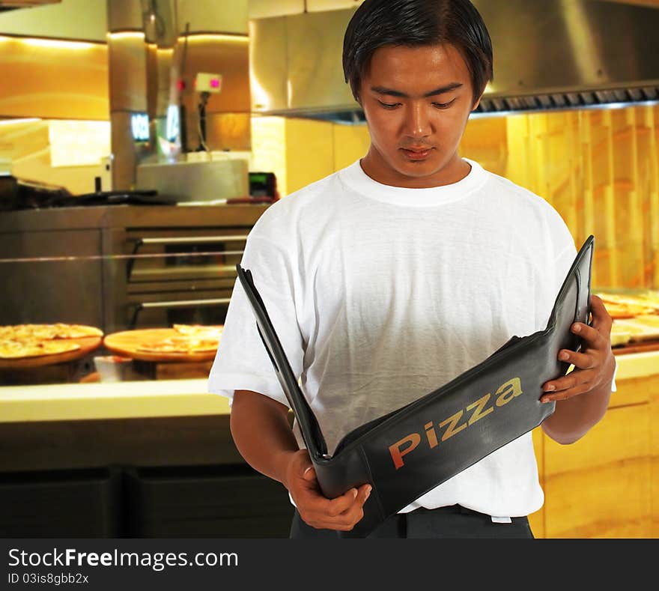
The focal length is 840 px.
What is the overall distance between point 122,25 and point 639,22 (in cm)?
285

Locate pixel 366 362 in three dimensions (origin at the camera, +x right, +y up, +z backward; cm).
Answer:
(4, -7, -92)

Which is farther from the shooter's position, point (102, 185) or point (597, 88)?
point (102, 185)

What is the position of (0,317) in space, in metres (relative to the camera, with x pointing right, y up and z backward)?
(-0.82, -0.06, -2.09)

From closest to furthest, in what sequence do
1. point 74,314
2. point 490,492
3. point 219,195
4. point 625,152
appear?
1. point 490,492
2. point 74,314
3. point 219,195
4. point 625,152

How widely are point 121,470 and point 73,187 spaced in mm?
3789

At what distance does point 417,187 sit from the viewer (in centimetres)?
93

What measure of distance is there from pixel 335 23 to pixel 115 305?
2442 millimetres

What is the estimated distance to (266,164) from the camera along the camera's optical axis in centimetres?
555

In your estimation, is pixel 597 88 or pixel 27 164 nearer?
pixel 597 88

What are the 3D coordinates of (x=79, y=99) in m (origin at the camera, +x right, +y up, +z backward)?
(-1.72, 1.35, -5.80)

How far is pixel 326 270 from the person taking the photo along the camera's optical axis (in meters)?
0.91

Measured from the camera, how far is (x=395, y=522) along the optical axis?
2.99ft

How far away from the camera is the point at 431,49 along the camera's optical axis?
33.4 inches

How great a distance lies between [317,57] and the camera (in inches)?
164

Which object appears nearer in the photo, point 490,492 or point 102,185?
point 490,492

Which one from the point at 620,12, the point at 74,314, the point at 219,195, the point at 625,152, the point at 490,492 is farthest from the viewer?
the point at 625,152

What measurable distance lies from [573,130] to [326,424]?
4.91m

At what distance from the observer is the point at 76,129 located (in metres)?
5.78

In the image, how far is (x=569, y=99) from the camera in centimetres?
407

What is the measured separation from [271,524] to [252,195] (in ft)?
9.11
